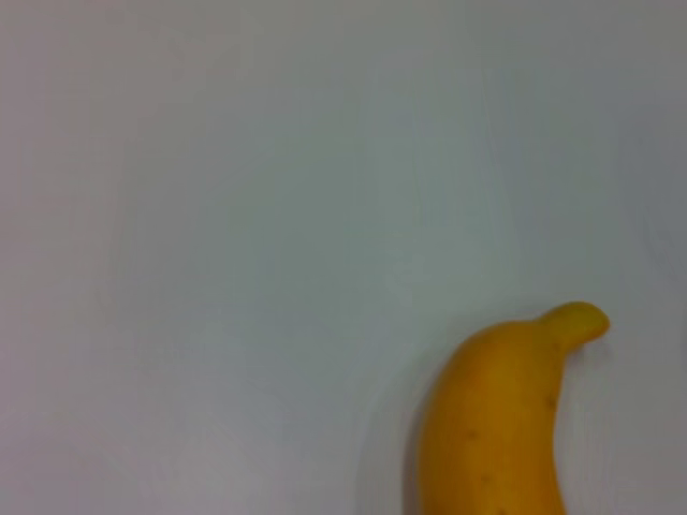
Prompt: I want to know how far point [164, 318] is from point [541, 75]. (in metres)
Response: 0.230m

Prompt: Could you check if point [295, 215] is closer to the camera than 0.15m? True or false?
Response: false

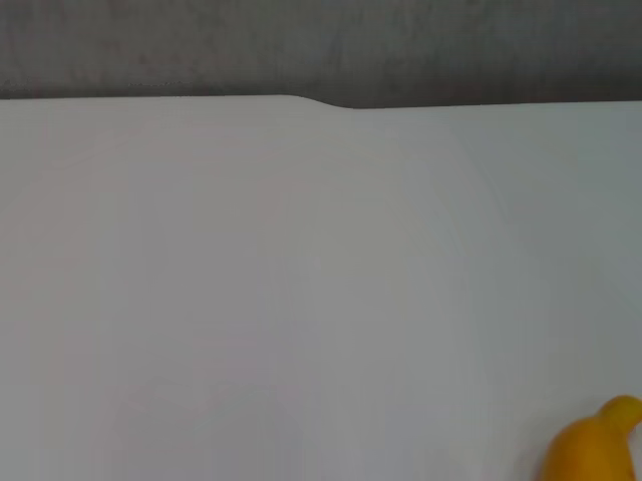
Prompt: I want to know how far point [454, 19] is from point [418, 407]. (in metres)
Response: 0.322m

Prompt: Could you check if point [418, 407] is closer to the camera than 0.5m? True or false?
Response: true

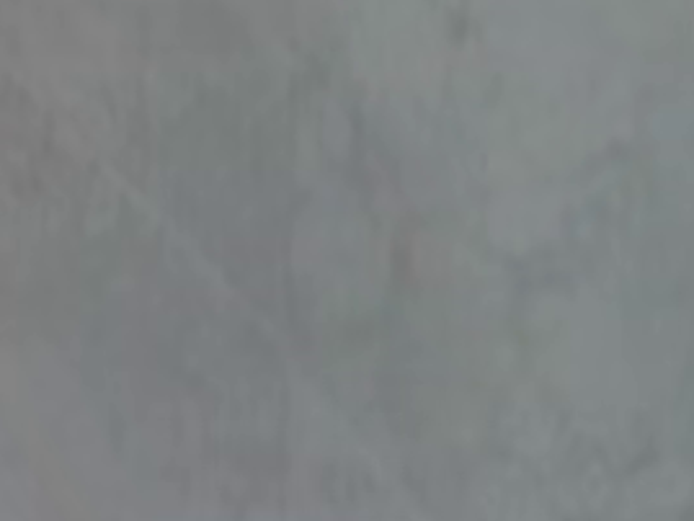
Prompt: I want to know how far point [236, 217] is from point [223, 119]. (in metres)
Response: 0.031m

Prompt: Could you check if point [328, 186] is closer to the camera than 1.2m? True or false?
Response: true

